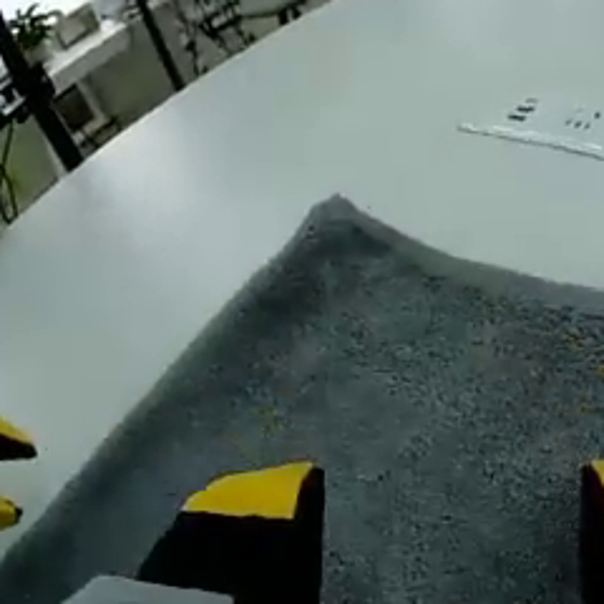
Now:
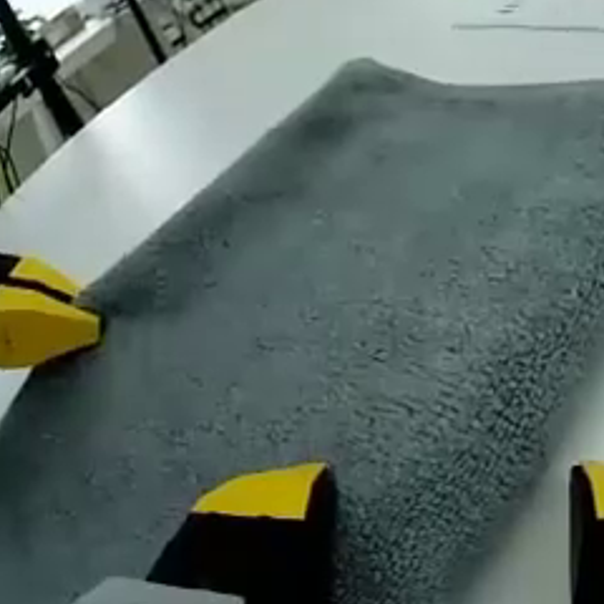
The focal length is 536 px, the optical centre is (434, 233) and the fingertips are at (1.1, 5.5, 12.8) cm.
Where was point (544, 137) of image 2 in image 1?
[541, 352]
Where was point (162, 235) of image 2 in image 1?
[118, 433]
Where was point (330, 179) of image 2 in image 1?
[292, 374]
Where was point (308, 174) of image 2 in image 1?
[270, 358]
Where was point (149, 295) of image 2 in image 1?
[110, 494]
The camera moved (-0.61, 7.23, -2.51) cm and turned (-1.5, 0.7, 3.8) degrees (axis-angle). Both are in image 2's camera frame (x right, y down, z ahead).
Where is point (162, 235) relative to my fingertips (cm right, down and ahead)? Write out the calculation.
In image 1: (118, 433)
Lens distortion: too large to triangulate
Depth: about 21.2 cm
Right of the camera: about -11.9 cm
Down from the camera: about 0.1 cm
Offset = (right, down, depth) - fingertips = (-11.9, 0.1, 21.2) - (1.1, 5.5, 12.8) = (-13.0, -5.4, 8.4) cm
If I closed now, would that point be between the fingertips? no
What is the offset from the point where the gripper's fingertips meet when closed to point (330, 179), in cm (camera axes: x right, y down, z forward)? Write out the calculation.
In image 1: (292, 374)
Lens distortion: small
Corrected for the turn = (292, 374) rotated by (1.5, -0.7, -3.8) degrees = (295, 369)
Parallax in y = 369 - 179 = 190 px
Pixels from centre = 369 - 233 = 136 px
Depth = (focal length * move down - pixels from centre * move ahead) / parallax = (536 * 7.23 - 136 * (-2.51)) / 190 = (3875.28 - (-341.36)) / 190 = 4216.64 / 190 = 22.2 cm
Right of the camera = (x - centre x) * depth / focal length = (330 - 434) * 22.2 / 536 = -4.3 cm
Down from the camera = (y - centre y) * depth / focal length = (179 - 233) * 22.2 / 536 = -2.2 cm
Offset = (right, down, depth) - fingertips = (-4.3, -2.2, 22.2) - (1.1, 5.5, 12.8) = (-5.4, -7.7, 9.4) cm
If I closed now, would that point be between the fingertips? no
